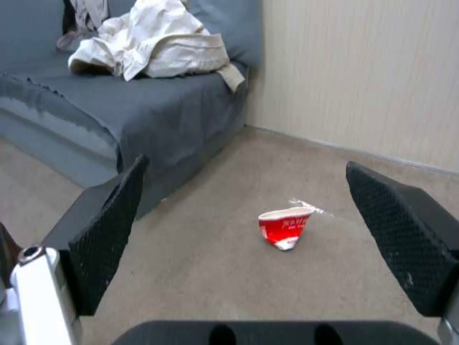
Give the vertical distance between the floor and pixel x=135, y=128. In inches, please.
Approx. 9.8 inches.
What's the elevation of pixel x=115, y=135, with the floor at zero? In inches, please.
Approx. 9.9 inches.
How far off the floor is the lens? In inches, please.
Approx. 18.2 inches.
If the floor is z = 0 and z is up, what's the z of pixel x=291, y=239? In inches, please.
Approx. 0.9 inches.
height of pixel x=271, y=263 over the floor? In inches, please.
Approx. 0.0 inches.
